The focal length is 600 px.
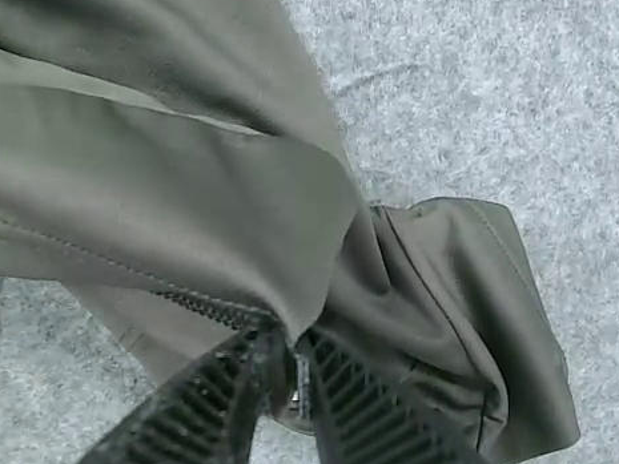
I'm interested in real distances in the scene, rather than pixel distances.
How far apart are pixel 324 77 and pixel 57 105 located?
0.093 meters

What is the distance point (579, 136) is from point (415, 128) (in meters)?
0.074

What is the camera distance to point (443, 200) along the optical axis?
0.765ft

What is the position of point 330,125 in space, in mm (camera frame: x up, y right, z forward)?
(39, 8, 222)

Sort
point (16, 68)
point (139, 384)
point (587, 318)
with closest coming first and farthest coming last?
point (16, 68)
point (139, 384)
point (587, 318)

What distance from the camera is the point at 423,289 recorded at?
222mm

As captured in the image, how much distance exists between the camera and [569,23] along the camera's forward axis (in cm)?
24.8

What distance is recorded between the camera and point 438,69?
239 millimetres

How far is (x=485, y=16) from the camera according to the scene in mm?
241

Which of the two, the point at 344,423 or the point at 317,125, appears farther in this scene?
the point at 317,125

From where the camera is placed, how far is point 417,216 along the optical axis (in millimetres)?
227

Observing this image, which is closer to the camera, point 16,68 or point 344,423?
point 344,423

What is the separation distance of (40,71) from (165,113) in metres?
0.041

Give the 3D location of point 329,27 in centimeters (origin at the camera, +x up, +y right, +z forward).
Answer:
(7.6, 0.8, 23.0)

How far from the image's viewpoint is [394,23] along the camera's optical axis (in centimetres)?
23.4

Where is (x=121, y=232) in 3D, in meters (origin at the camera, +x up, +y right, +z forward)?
(0.000, -0.054, 0.176)

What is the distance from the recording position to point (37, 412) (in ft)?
0.735

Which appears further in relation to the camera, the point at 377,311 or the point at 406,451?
the point at 377,311

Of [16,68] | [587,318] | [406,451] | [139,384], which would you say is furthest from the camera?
[587,318]

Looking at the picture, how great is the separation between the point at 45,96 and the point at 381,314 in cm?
13.3

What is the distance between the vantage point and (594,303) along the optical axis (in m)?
0.266

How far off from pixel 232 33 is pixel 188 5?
1.6 cm

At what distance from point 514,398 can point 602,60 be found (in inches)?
5.70
